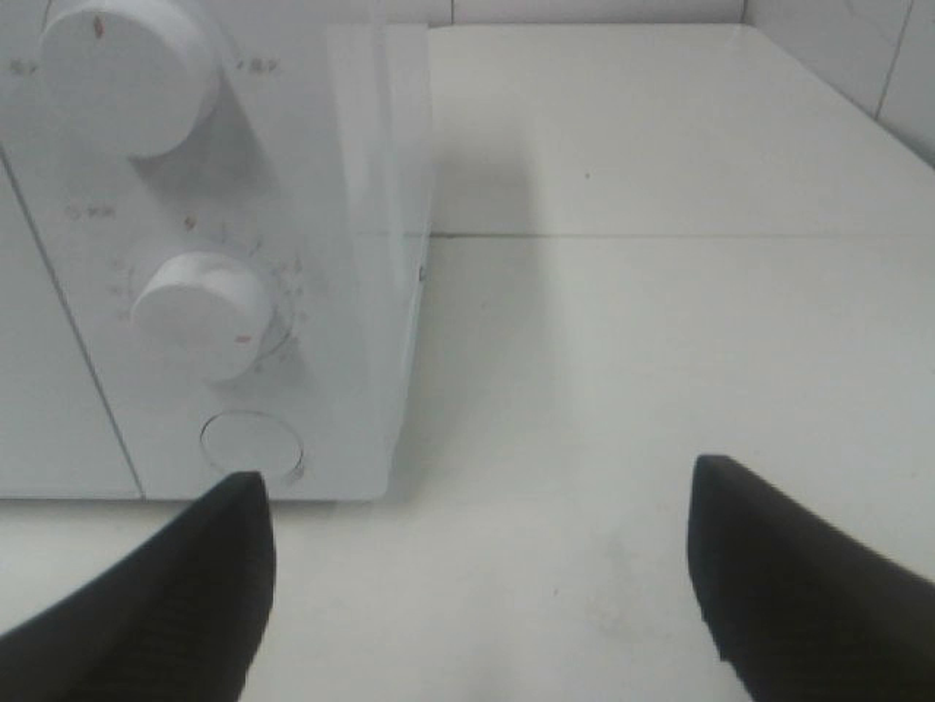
Give the distance from the end effector fingertips to the flat round button located at column 250, row 443. Use mm. Format: JSON
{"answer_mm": 160}

